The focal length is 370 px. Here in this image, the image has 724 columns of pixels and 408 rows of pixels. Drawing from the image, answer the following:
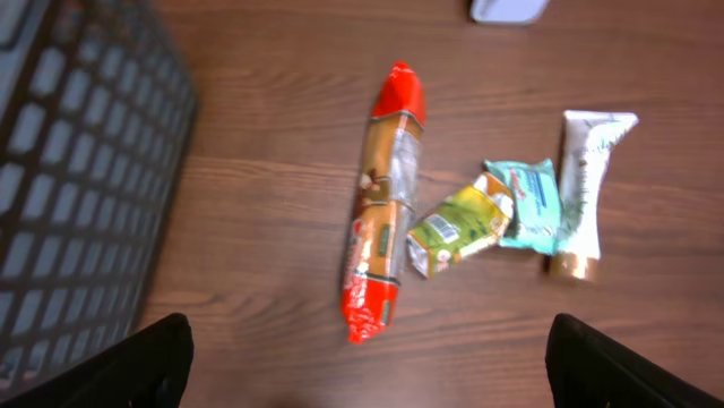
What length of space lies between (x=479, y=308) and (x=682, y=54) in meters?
0.44

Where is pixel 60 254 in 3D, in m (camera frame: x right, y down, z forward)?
(-0.206, 0.034, 0.247)

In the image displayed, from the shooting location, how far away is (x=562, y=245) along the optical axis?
0.40 m

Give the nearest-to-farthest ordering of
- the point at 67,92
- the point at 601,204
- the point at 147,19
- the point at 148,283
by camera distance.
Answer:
1. the point at 67,92
2. the point at 147,19
3. the point at 148,283
4. the point at 601,204

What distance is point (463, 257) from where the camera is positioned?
393 mm

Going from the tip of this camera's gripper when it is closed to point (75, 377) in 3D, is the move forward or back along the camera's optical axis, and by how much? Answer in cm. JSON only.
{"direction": "back", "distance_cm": 3.2}

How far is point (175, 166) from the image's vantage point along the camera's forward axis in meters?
0.41

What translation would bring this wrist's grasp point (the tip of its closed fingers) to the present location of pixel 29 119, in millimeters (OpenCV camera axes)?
(-186, -82, 109)

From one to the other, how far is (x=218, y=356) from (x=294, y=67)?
1.182 ft

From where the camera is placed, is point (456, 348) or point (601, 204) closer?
point (456, 348)

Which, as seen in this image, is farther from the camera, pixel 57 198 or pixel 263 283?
pixel 263 283

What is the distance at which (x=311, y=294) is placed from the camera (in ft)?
1.39

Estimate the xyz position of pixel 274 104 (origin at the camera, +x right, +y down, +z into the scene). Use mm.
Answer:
(-112, -126, 464)

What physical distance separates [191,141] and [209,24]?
16.3 cm

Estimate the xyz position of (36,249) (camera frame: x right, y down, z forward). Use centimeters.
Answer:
(-20.3, 2.8, 22.6)

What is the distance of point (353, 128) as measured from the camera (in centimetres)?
46.0

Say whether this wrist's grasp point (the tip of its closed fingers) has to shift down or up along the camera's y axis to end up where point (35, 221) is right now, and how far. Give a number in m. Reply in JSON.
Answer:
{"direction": "up", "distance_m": 0.024}

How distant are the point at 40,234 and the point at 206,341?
231 mm

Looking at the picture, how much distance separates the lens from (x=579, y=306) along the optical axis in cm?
42.8

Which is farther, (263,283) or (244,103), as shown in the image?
(244,103)

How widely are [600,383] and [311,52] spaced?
48.1 cm

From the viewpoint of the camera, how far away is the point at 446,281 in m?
0.43

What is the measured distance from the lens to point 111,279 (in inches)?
12.43

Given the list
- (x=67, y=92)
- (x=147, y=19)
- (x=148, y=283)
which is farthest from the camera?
(x=148, y=283)

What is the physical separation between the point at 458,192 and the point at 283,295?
0.772 ft

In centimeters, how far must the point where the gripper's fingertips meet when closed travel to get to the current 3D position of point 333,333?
34.2

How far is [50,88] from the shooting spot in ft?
0.70
